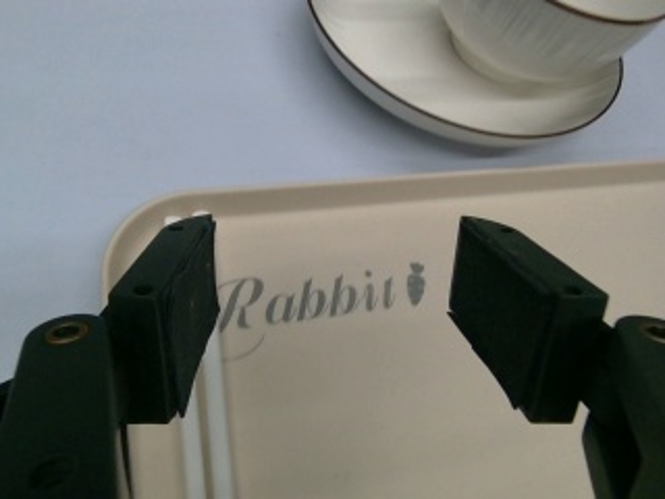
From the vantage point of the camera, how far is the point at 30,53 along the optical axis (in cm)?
21.3

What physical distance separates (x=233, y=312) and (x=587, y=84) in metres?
0.228

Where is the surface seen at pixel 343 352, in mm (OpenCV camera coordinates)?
(4, 39, 174)

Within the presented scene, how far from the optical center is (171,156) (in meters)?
0.203

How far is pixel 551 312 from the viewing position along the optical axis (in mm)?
77

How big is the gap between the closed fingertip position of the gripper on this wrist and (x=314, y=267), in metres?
0.076

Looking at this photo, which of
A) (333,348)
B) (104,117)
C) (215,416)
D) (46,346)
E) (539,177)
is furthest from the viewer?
(539,177)

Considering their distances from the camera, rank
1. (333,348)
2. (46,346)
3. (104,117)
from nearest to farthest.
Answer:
(46,346), (333,348), (104,117)

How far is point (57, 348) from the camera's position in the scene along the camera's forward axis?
0.064m

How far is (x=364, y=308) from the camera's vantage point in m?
0.184

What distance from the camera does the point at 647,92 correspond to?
30.4 centimetres

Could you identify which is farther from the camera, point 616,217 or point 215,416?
point 616,217

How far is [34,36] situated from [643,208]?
0.329 metres

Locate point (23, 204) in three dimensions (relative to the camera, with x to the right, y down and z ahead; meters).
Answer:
(-0.127, -0.018, 0.177)

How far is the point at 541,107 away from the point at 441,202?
0.096m

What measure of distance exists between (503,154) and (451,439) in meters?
0.153

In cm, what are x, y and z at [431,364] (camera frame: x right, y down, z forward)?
(3.9, 4.5, 18.0)

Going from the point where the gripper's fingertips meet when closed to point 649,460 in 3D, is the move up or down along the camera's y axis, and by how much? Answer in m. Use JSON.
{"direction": "down", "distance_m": 0.025}

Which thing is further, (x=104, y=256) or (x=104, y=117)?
(x=104, y=117)

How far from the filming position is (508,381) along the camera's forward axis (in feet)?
0.286

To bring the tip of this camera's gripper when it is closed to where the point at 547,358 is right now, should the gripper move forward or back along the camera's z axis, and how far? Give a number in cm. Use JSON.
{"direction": "back", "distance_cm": 3.3}

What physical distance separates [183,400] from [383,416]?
0.105 m

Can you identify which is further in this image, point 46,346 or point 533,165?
point 533,165

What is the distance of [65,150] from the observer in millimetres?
193

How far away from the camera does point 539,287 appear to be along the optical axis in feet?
0.261

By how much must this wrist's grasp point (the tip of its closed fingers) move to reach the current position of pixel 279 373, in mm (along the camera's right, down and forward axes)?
(-23, 43, 52)
